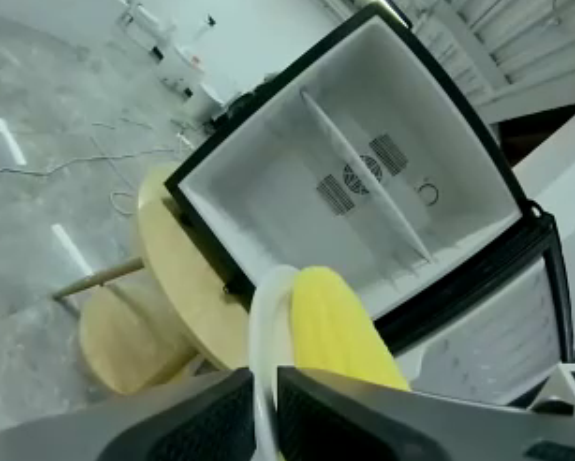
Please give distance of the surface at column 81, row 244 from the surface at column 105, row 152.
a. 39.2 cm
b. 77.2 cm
b
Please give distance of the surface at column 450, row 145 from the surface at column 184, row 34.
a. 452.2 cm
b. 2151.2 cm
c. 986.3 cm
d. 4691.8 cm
a
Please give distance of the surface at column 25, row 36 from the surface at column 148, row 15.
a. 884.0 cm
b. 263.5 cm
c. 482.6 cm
b
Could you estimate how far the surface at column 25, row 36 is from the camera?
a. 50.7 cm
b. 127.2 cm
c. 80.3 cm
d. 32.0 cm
b
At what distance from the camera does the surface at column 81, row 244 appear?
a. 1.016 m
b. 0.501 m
a
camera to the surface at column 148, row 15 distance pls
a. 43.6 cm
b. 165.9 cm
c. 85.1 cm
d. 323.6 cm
d
